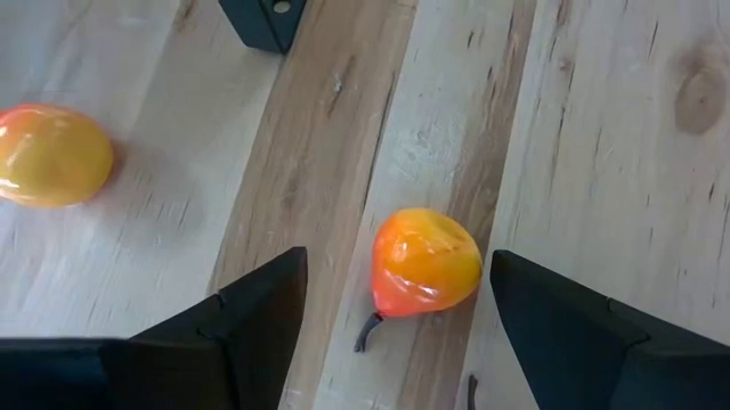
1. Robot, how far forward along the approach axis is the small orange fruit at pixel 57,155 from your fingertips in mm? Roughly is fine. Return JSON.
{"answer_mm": 12}
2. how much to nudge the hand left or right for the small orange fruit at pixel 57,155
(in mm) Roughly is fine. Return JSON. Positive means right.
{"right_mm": -103}
